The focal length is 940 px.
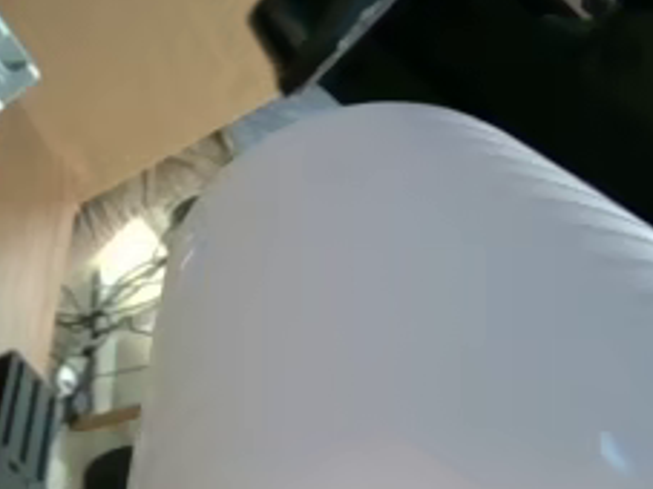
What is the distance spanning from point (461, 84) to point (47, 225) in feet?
2.27

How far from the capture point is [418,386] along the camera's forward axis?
67 mm

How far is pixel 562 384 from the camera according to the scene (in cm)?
6.5

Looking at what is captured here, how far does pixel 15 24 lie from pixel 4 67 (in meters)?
0.18

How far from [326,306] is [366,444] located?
1.8cm

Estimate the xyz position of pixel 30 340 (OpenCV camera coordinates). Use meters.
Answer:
(-0.241, 0.079, 0.734)

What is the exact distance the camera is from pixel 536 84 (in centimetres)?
23.1

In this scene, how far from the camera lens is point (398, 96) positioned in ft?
0.77

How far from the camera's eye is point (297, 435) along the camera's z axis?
0.07 metres

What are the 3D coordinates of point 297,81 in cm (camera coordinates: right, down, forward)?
(-0.6, -2.9, 16.7)

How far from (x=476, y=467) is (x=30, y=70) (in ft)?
2.39

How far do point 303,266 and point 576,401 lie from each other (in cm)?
2.9

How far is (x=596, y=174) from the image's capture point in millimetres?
234

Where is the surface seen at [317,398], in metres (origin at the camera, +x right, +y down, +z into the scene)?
(-0.001, 0.011, 0.068)

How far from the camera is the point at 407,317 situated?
7.4 cm

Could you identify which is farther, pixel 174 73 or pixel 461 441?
pixel 174 73

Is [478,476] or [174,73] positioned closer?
[478,476]

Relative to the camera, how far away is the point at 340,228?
0.294 ft

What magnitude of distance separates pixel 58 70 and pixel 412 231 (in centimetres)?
87.9

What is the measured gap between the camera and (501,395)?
0.07 metres
